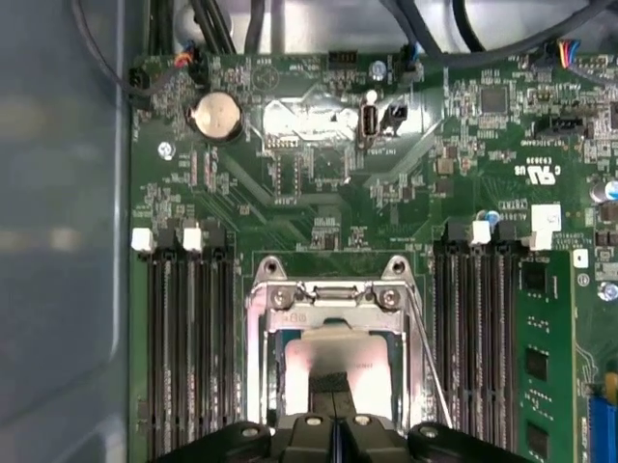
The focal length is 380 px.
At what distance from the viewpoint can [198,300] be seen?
0.17 m

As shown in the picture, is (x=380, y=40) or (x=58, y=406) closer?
(x=58, y=406)

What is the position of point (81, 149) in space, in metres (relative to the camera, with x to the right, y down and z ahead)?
(-0.082, -0.031, 0.138)

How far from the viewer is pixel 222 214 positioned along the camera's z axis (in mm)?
169

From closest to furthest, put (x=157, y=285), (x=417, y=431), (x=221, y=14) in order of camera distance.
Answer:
1. (x=417, y=431)
2. (x=157, y=285)
3. (x=221, y=14)

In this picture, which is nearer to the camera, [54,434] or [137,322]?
[54,434]

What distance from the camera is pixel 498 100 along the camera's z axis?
170 mm

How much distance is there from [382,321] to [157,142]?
0.413ft

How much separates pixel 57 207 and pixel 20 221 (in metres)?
0.02

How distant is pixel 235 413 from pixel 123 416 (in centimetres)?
4.9

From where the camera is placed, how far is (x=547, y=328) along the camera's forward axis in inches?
5.70

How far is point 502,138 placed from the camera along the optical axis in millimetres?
170

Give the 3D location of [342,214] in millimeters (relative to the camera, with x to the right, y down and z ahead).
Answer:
(16, -9, 169)

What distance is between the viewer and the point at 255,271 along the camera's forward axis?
168 millimetres

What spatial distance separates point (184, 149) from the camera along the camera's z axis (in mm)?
170

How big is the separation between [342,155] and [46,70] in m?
0.11

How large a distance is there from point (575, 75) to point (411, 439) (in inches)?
6.74

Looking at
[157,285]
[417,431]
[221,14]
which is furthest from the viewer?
[221,14]

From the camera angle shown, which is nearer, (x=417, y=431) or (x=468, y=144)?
(x=417, y=431)

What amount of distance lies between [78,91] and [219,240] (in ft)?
0.24

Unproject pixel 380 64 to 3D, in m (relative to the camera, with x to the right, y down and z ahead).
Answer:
(0.033, -0.076, 0.169)

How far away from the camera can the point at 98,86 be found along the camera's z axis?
149 mm

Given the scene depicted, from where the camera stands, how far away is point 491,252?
161 mm
